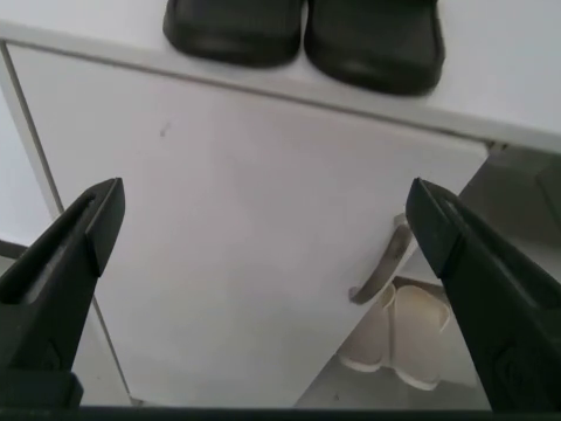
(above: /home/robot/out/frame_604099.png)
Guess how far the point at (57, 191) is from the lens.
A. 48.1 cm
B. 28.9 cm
B

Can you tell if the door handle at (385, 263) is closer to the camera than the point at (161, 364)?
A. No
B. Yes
B

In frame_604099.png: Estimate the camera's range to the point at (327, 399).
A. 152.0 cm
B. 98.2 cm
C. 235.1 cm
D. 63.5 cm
D

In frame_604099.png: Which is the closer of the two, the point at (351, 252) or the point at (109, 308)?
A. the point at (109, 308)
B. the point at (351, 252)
B

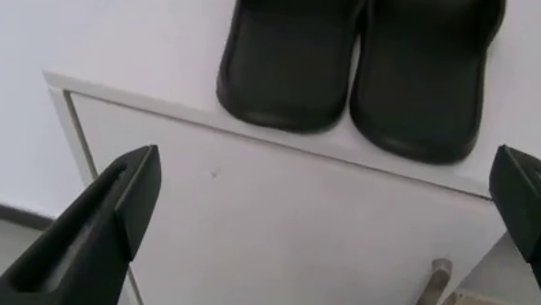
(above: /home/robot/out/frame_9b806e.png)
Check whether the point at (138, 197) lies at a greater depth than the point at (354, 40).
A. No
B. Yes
A

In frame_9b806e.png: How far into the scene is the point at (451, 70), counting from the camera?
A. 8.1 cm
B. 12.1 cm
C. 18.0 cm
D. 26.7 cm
D

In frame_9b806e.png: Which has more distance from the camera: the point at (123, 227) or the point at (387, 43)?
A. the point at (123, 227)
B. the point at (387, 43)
B

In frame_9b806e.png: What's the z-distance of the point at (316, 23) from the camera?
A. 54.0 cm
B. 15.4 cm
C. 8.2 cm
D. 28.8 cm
D

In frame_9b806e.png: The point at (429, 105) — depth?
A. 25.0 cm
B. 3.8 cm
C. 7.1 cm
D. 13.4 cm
A

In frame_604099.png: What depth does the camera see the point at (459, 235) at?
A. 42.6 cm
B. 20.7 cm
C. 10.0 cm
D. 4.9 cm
C

